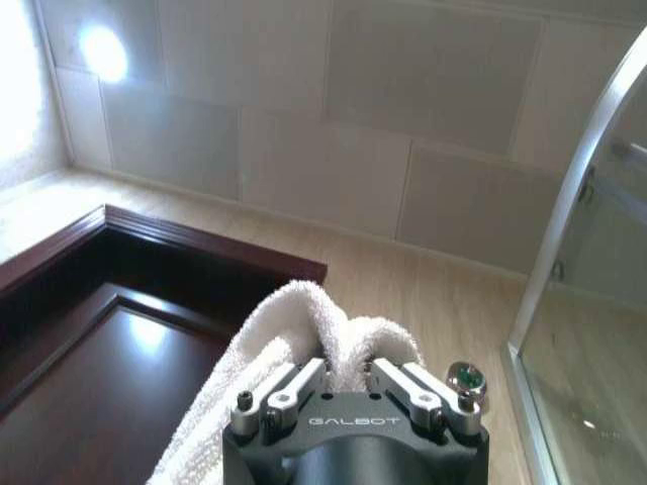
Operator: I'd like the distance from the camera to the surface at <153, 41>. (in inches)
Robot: 44.7 inches
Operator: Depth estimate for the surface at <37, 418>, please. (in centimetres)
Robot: 72.5 centimetres
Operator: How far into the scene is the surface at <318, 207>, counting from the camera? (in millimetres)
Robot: 1200 millimetres
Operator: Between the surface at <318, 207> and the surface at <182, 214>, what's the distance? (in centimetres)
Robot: 49.9 centimetres
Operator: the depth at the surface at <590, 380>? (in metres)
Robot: 0.611 metres
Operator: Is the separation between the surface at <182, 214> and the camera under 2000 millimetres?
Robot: Yes
